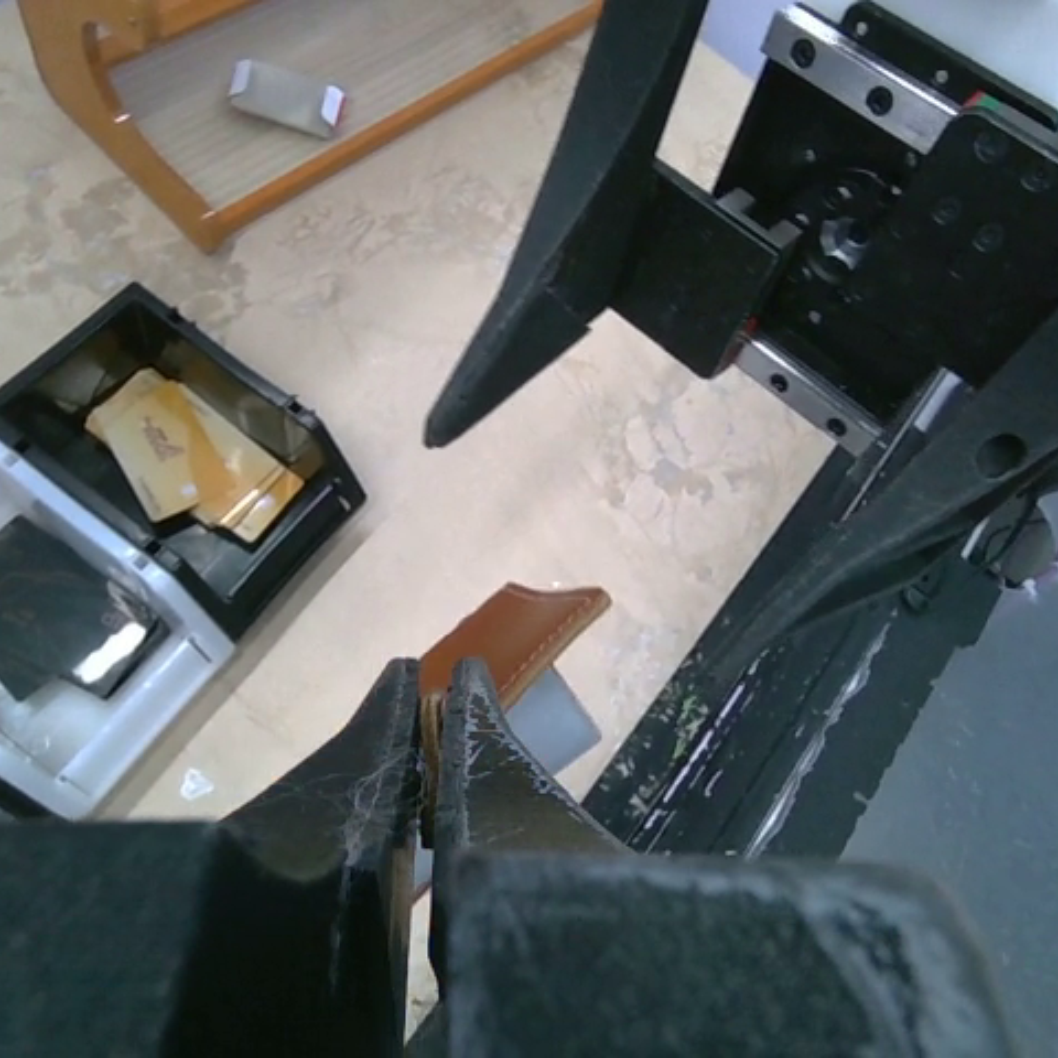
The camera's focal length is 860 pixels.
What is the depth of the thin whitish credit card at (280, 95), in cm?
62.8
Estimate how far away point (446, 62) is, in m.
0.720
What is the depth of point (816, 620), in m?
0.207
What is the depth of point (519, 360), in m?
0.225
